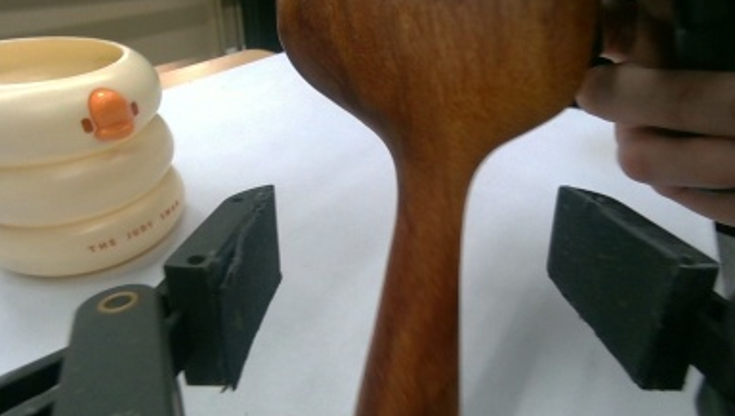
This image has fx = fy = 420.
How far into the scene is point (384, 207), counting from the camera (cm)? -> 28.4 centimeters from the camera.
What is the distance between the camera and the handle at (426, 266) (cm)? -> The depth is 9.3 centimeters.
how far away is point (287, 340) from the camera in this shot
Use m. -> Roughly 0.193 meters.
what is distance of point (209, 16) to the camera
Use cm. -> I'd estimate 166.9 centimeters.
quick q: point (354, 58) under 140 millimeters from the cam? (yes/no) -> yes
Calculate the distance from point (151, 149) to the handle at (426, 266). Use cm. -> Roughly 18.0 centimeters.
